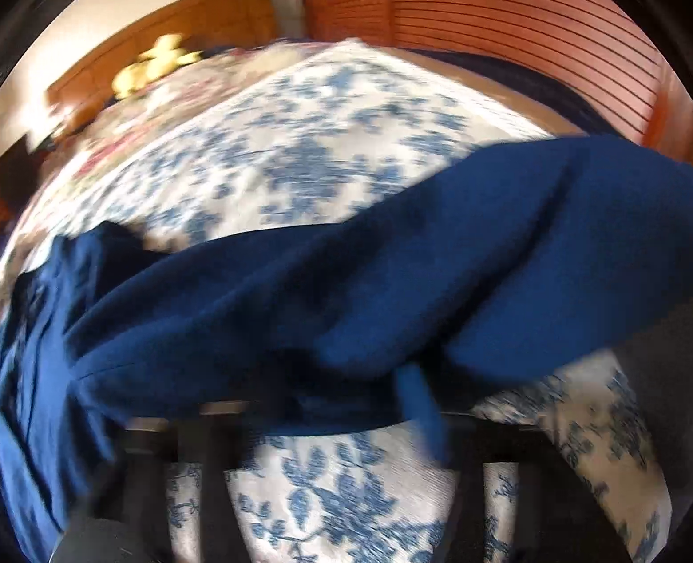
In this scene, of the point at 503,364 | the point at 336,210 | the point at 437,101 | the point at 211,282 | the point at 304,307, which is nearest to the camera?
the point at 503,364

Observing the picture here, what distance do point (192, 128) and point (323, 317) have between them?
413 millimetres

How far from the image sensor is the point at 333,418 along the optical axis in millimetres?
99

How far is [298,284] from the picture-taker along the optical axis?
0.353ft

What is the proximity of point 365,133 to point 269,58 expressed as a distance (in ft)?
1.610

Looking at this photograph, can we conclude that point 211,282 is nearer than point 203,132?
Yes

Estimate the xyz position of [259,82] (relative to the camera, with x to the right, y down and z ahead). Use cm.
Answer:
(-15.8, -36.6, 38.6)

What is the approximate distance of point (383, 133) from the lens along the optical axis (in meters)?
0.213

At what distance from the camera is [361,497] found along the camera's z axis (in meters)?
0.088

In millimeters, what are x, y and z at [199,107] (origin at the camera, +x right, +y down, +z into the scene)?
(-298, -359, 416)

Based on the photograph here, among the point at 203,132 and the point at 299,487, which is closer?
the point at 299,487

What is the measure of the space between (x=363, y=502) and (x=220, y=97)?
24.94 inches

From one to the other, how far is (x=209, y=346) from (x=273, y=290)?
36mm

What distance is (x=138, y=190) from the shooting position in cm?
25.9

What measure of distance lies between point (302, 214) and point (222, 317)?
99 mm

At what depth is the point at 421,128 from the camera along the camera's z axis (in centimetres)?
20.5

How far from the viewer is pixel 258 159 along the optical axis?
0.227m

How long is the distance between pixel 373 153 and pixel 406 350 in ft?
0.558

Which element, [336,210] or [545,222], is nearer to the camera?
[545,222]

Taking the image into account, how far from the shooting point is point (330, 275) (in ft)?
0.356

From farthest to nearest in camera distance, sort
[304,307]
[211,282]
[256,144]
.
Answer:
[256,144] > [211,282] > [304,307]

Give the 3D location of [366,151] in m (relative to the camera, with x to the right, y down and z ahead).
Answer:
(0.017, -0.106, 0.206)

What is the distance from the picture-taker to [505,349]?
0.082 metres
